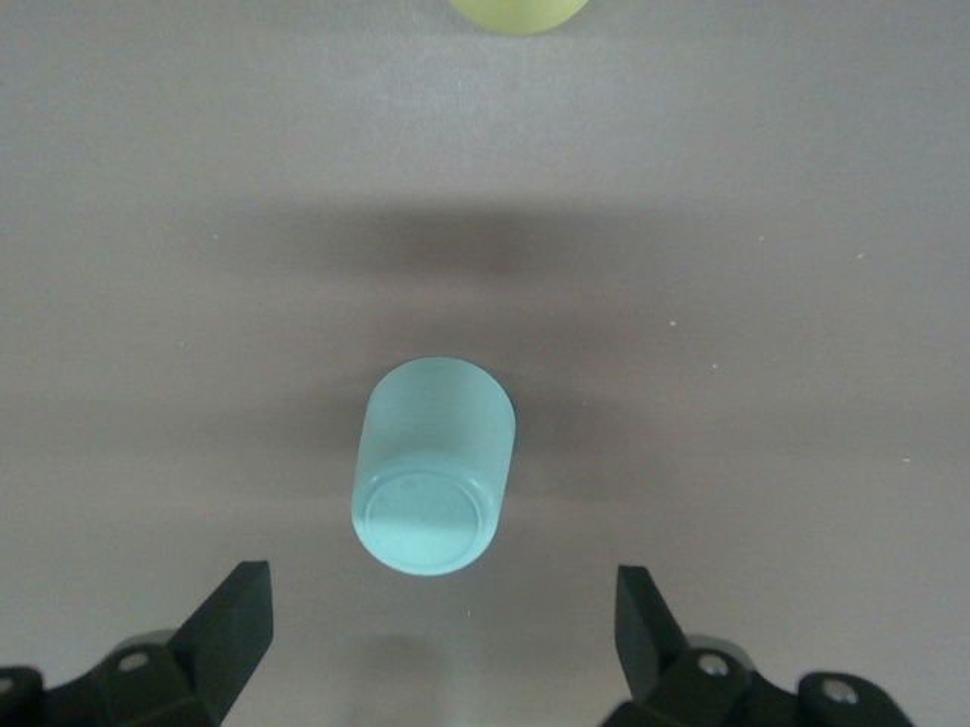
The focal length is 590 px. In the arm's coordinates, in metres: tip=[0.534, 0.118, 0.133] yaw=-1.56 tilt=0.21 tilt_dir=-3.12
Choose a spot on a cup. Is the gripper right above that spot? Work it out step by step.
Cup: at (428, 468)
Going straight down, the gripper lands at: (457, 478)
Gap right in the image ~ -0.011 m
Gap up in the image ~ 0.004 m
Image right, in the arm's axes = (cos(yaw), sin(yaw)) = (cos(-1.56), sin(-1.56)) = (0.011, -1.000)
Image up, in the arm's axes = (-sin(yaw), cos(yaw)) = (1.000, 0.011)
Move = gap right * image right + gap up * image up = -0.011 * (0.011, -1.000) + 0.004 * (1.000, 0.011) = (0.004, 0.011) m
New position = tip + move = (0.534, 0.118) + (0.004, 0.011) = (0.538, 0.129) m
Distance to move = sqrt(0.004**2 + 0.011**2) = 0.012 m
Lined up (within 0.02 m)? 0.012 < 0.02, so yes
